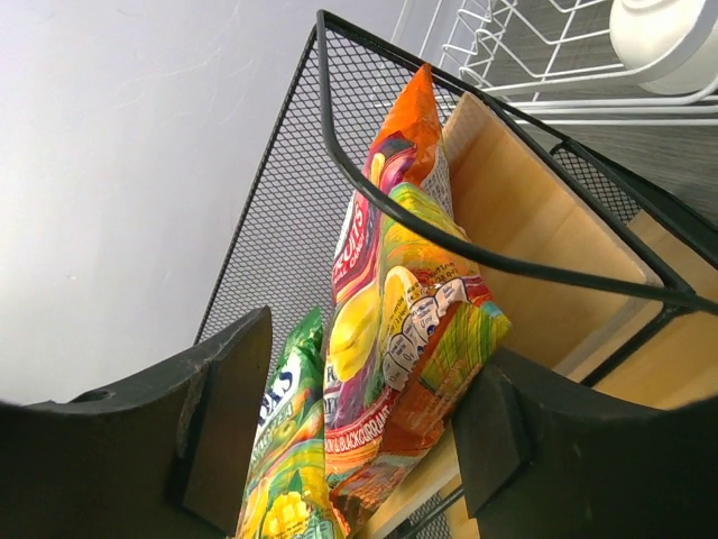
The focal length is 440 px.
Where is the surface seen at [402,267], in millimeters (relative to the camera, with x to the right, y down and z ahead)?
(10, 0, 111)

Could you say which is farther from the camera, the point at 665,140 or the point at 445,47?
the point at 445,47

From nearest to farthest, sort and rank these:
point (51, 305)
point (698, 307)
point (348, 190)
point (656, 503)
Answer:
point (656, 503)
point (698, 307)
point (348, 190)
point (51, 305)

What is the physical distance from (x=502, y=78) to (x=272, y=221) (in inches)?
12.91

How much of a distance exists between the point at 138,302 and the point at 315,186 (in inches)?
21.04

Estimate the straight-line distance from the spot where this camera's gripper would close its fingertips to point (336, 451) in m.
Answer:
0.045

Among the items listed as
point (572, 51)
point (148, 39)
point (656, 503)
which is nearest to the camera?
point (656, 503)

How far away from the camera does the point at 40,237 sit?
1.954 feet

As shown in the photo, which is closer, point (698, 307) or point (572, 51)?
point (698, 307)

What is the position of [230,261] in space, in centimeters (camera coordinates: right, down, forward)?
(-8.1, -0.5, 27.4)

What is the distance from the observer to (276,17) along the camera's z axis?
0.553m

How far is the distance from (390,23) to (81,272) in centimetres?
55.7

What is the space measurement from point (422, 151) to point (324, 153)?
10.6 centimetres

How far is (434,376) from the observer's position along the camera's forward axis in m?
0.110

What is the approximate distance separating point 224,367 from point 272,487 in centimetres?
15.0

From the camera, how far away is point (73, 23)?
511 millimetres

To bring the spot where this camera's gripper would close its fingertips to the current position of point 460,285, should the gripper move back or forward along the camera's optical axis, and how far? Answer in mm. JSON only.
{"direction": "back", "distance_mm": 48}

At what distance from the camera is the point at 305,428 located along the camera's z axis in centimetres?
22.9

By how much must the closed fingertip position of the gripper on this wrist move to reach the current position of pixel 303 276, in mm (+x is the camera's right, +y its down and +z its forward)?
(-35, -13, 139)

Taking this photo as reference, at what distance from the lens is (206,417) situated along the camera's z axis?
90 mm

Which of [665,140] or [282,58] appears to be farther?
[282,58]

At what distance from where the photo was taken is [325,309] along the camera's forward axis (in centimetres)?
29.6

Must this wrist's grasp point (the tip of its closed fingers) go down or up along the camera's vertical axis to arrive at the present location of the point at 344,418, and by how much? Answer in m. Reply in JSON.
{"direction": "down", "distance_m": 0.031}

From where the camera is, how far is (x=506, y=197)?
168 millimetres

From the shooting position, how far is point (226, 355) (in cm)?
10.1

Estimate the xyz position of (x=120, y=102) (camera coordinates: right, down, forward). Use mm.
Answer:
(-305, -211, 553)

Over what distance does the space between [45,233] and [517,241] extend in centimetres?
65.7
